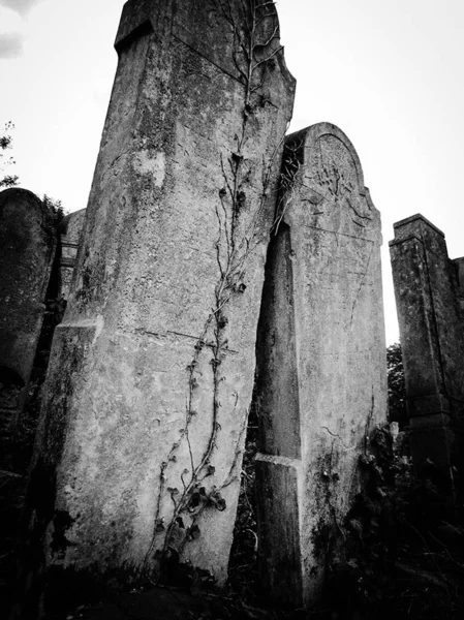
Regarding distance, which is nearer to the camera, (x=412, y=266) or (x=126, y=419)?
(x=126, y=419)

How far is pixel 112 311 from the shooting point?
6.04 feet

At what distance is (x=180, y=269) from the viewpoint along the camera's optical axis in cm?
212

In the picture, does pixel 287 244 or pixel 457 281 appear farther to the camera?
pixel 457 281

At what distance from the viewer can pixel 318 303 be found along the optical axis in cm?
264

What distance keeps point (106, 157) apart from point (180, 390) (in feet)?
4.29

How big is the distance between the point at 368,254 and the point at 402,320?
5.40 ft

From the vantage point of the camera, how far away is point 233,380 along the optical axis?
2.26 metres

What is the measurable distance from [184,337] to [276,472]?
0.99 meters

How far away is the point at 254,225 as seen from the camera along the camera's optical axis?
248cm

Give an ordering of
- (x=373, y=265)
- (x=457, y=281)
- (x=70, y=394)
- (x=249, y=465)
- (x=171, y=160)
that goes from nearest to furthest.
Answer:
(x=70, y=394) < (x=171, y=160) < (x=373, y=265) < (x=249, y=465) < (x=457, y=281)

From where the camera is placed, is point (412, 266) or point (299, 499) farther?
point (412, 266)

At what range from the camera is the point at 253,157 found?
257cm

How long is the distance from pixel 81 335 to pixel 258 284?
1122 millimetres

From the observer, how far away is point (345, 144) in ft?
10.4

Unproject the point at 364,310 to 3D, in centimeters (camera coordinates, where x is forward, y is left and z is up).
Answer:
(296, -100, 0)

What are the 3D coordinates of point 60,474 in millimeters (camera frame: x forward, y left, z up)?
(1633, 714, -686)

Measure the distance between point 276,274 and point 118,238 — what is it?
1093mm

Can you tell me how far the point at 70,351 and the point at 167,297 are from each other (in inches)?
21.2

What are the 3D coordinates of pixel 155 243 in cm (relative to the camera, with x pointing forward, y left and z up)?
(203, 39, 34)

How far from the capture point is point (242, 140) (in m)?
2.50

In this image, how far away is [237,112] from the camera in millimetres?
2490

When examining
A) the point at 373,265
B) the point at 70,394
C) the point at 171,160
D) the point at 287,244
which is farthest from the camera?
the point at 373,265
